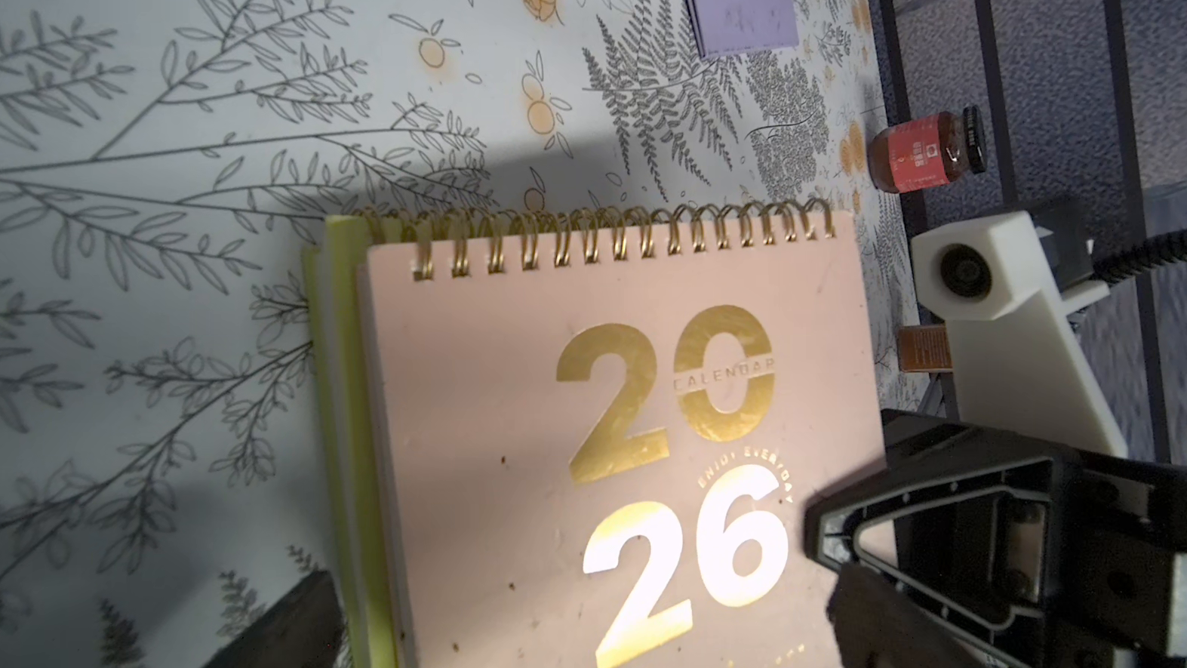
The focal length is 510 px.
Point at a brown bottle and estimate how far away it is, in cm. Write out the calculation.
Location: (925, 152)
Endpoints: (920, 119), (933, 185)
Size in the image = sqrt((933 - 920)^2 + (185 - 119)^2) = 67 px
True size: about 5.8 cm
Distance = focal length * true size / size in the image = 510 * 5.8 / 67 = 44.1 cm
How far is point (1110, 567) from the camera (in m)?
0.149
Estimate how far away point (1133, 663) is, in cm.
14.6
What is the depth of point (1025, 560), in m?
0.157
